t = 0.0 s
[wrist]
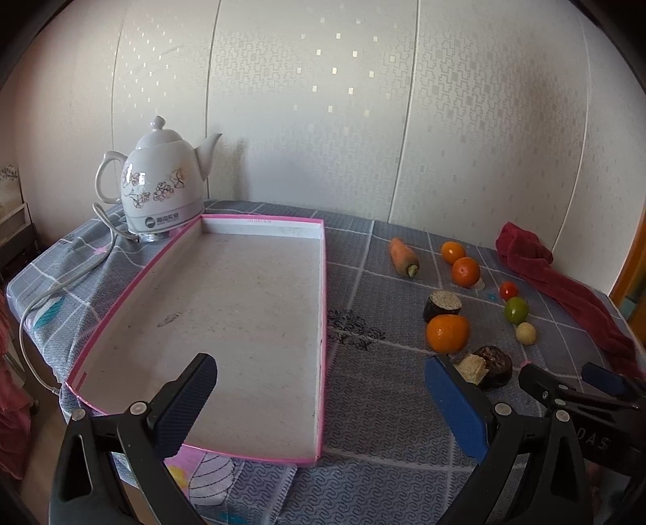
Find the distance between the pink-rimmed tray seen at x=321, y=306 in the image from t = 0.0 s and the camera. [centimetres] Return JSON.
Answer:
{"result_cm": 20.6}
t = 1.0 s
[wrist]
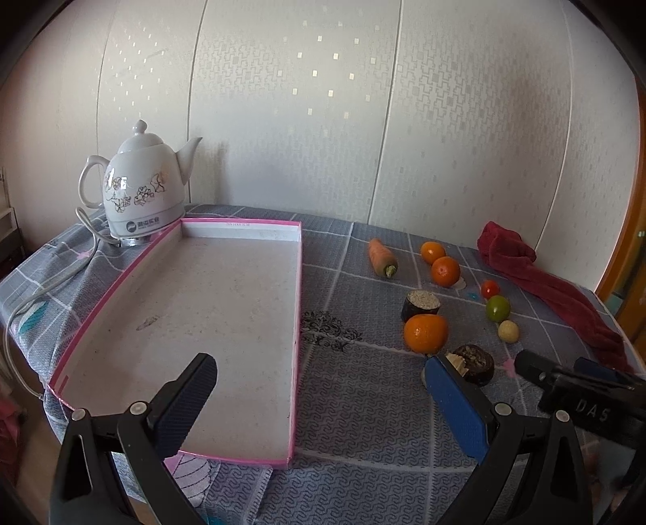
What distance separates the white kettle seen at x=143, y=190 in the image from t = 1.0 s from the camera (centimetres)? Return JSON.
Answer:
{"result_cm": 27.5}
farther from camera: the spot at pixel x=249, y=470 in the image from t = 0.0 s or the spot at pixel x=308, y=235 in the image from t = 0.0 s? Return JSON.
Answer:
{"result": "spot at pixel x=308, y=235 in the image from t = 0.0 s"}
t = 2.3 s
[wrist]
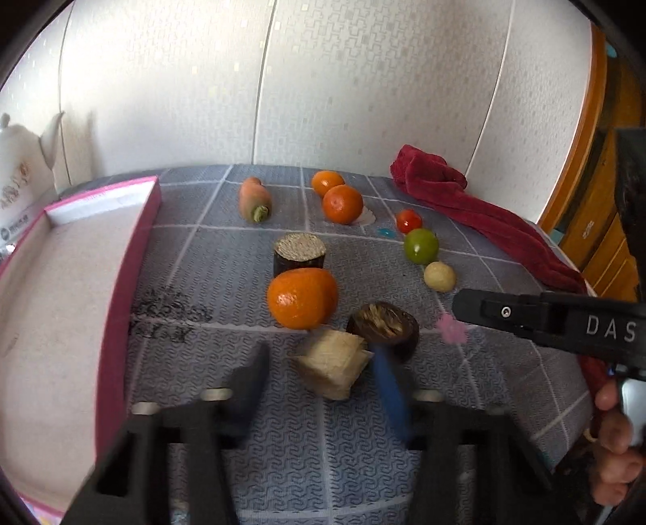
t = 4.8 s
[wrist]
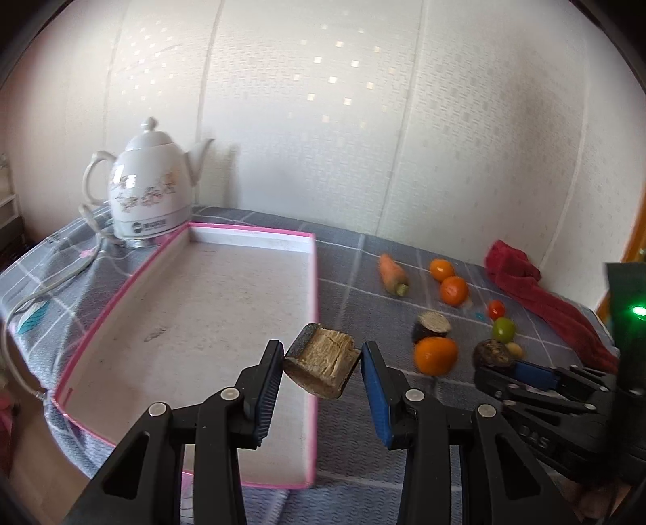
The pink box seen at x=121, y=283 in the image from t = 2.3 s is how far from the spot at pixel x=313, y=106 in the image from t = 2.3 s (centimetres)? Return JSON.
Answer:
{"result_cm": 33.3}
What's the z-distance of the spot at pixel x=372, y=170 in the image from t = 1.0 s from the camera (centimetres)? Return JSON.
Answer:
{"result_cm": 40.0}
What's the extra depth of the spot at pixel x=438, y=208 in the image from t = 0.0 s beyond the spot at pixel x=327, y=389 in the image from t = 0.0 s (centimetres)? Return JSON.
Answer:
{"result_cm": 24.1}
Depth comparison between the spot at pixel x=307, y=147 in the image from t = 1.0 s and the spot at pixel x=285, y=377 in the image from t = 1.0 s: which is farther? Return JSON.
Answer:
{"result": "spot at pixel x=307, y=147 in the image from t = 1.0 s"}
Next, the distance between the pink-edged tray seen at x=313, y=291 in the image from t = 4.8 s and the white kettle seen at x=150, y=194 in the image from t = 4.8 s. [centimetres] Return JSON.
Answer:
{"result_cm": 27.1}
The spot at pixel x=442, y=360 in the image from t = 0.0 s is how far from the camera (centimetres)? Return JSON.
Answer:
{"result_cm": 9.6}
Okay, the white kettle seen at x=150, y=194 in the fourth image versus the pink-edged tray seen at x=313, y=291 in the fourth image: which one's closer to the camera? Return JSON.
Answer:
{"result": "pink-edged tray"}
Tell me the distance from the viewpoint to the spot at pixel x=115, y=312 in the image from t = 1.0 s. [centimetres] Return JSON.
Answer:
{"result_cm": 18.3}
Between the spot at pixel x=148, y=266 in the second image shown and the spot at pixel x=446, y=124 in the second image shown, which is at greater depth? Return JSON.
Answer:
{"result": "spot at pixel x=446, y=124 in the second image shown"}
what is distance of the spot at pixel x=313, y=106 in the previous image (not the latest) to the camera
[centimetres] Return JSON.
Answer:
{"result_cm": 29.5}
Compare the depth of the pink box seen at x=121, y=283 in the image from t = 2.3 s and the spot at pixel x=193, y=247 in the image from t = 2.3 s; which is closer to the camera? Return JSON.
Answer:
{"result": "pink box seen at x=121, y=283 in the image from t = 2.3 s"}
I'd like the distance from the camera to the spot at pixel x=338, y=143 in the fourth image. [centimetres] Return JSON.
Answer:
{"result_cm": 37.7}
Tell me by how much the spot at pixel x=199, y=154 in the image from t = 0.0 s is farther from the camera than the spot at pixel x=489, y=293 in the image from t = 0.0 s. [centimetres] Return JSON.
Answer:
{"result_cm": 4.8}
